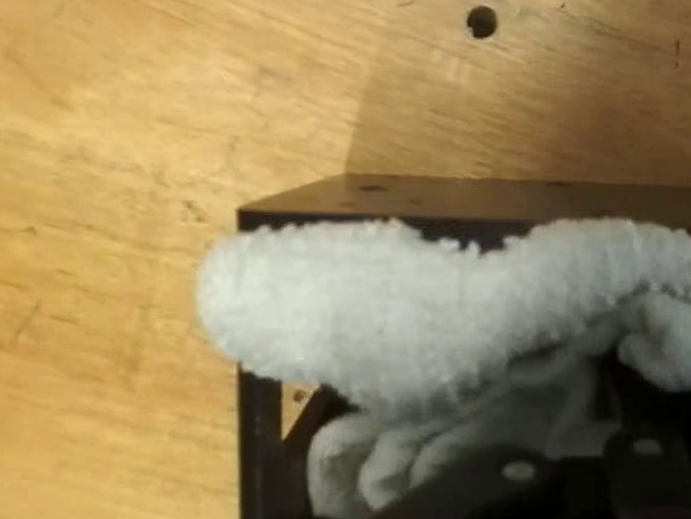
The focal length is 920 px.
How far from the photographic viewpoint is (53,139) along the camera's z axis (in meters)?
0.31

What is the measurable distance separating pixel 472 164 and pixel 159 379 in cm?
12.6

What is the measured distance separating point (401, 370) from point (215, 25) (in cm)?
18.0

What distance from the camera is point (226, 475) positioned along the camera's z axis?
0.32 m

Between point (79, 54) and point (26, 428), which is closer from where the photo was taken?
point (79, 54)

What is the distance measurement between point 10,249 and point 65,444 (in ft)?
0.22

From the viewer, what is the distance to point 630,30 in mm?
274

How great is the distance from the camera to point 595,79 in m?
0.28

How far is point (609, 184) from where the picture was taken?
0.28m

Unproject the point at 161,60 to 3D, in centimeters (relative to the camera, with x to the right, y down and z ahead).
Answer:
(-5.6, -6.2, 29.9)

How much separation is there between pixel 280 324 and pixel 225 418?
0.556ft

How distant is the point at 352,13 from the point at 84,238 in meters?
0.11

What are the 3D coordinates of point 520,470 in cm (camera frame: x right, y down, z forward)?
(2.3, 2.8, 11.7)

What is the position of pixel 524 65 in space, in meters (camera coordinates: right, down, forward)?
(0.056, -0.060, 0.281)

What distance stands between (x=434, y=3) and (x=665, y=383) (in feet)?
0.57

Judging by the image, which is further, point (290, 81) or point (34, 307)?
point (34, 307)

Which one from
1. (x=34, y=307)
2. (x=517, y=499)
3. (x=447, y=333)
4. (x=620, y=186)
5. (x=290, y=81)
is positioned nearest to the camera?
(x=517, y=499)

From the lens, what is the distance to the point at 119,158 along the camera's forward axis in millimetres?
306

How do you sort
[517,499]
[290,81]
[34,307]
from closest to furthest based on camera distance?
1. [517,499]
2. [290,81]
3. [34,307]

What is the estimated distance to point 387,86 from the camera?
11.38 inches

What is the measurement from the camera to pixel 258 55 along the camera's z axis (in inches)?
11.57

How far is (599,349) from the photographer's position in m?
0.15

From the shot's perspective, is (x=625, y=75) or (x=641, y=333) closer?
(x=641, y=333)
